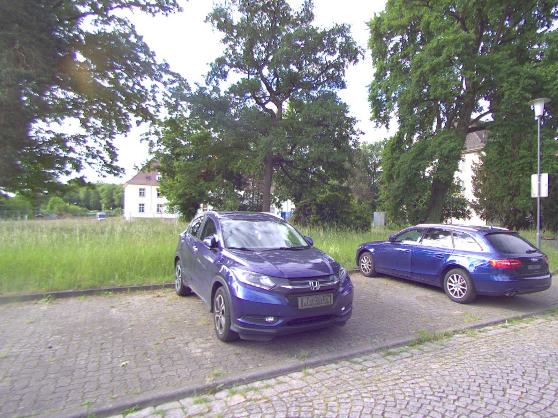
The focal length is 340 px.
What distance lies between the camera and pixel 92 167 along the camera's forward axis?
1104 inches

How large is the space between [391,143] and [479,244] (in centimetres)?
2464

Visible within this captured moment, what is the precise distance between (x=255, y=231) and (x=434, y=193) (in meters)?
22.6

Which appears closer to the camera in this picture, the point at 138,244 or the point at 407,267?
the point at 407,267

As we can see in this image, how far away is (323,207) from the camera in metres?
30.6

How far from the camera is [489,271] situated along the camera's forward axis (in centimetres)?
584

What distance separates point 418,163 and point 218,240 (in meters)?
19.8

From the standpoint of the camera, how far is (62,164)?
24.0 metres

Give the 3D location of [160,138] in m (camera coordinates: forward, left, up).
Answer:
(48.60, 16.19, 9.37)

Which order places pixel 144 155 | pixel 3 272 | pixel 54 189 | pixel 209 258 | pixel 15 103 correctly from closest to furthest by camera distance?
pixel 209 258, pixel 3 272, pixel 15 103, pixel 54 189, pixel 144 155

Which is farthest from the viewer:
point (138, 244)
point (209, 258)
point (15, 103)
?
point (15, 103)

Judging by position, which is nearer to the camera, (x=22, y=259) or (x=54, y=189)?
(x=22, y=259)

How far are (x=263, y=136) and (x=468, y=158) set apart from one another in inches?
1734

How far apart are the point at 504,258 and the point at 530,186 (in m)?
7.12

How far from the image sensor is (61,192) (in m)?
24.5

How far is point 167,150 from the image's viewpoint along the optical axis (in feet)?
165

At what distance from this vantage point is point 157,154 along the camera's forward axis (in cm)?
4883

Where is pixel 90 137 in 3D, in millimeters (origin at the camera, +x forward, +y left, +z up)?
(26499, 13825, 5106)

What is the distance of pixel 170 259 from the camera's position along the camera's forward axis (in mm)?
8172

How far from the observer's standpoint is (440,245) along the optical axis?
6913 millimetres

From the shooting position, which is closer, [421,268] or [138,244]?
[421,268]

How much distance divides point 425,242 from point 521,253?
69.4 inches

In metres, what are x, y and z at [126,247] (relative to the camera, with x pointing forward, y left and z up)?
(8.14, 3.48, -0.84)
